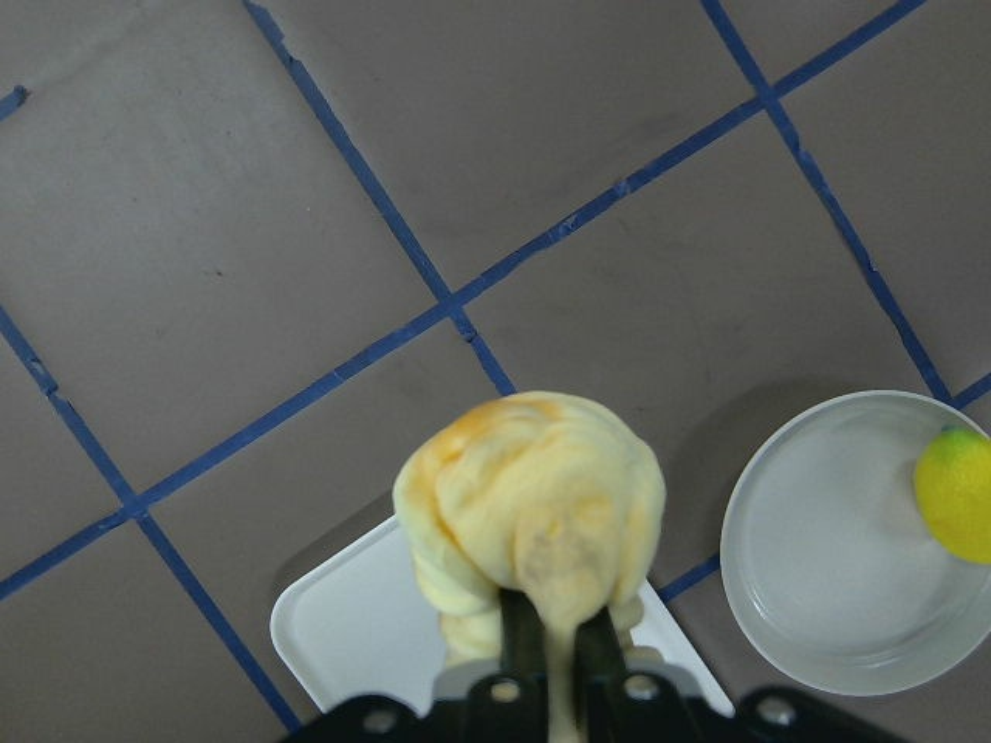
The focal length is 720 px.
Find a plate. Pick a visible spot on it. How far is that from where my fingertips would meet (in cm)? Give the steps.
Where the fingertips would meet: pixel (551, 630), depth ≈ 16.0 cm
Plate: pixel (844, 592), depth ≈ 47.8 cm
Forward = object depth − fingertip depth = 47.8 − 16.0 = 31.8 cm
Right of the fingertips ≈ 21.8 cm
Down from the fingertips ≈ 8.9 cm
Distance = √(forward² + right² + down²) = √(31.8² + 21.8² + 8.9²) = 39.6 cm
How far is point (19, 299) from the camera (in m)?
0.45
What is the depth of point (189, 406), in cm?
45.5
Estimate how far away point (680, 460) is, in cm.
47.0
